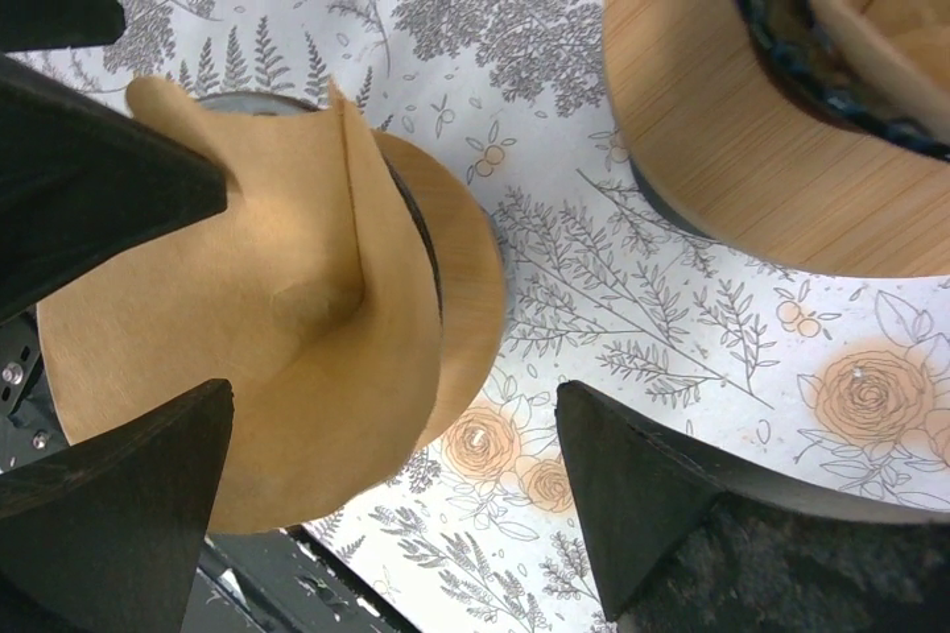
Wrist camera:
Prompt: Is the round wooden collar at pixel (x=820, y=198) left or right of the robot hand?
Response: right

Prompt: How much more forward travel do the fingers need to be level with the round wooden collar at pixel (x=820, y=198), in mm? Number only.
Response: 16

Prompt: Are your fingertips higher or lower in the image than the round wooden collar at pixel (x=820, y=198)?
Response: lower

